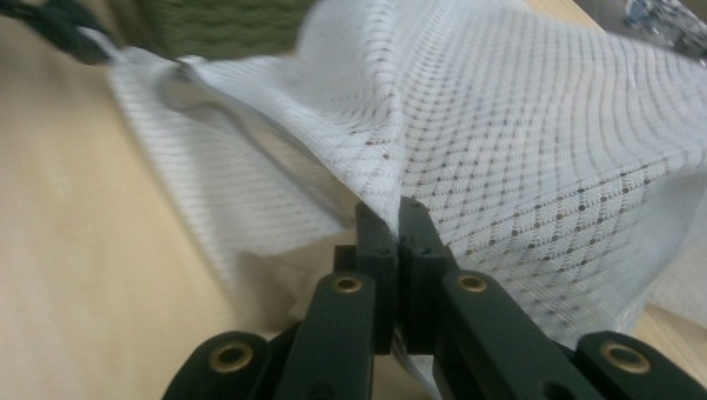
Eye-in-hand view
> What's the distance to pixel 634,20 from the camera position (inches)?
Close to 67.4 in.
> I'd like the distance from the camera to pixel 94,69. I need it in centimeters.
It's about 25.2 cm away.
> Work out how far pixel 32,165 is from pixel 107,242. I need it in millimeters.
About 69 mm, straight-line.
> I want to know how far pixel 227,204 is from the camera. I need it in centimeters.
Pixel 227,204 sits about 22.0 cm away.
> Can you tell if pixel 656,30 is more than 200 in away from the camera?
No
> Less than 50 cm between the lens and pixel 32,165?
Yes
